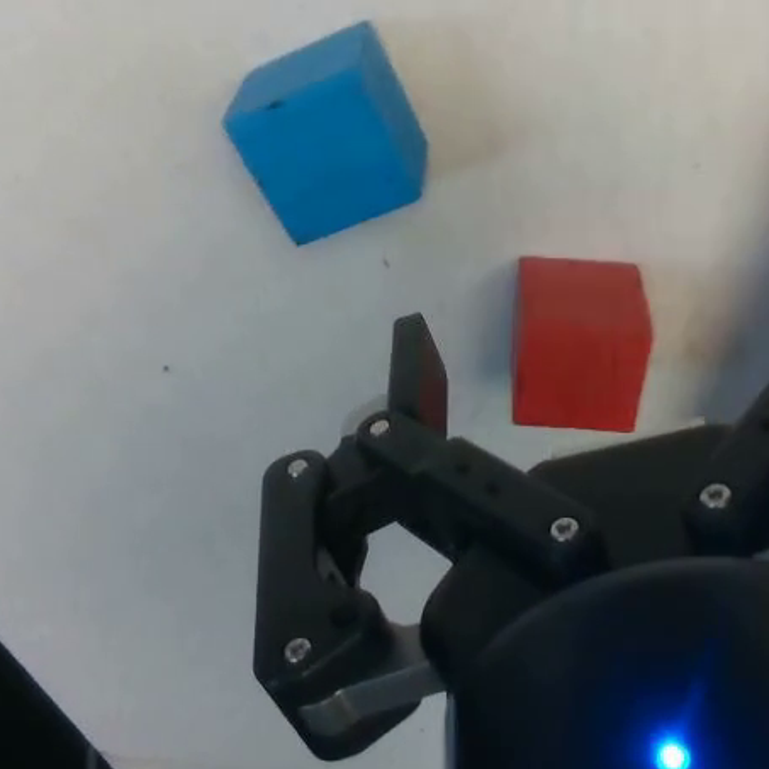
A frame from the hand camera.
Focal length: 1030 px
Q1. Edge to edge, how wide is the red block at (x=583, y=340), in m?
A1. 0.051 m

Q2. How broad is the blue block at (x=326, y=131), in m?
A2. 0.062 m

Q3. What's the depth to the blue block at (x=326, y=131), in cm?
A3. 33.4 cm

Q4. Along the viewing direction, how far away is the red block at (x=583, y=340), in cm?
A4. 38.0 cm

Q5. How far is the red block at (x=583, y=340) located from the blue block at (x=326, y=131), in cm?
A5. 11.8 cm

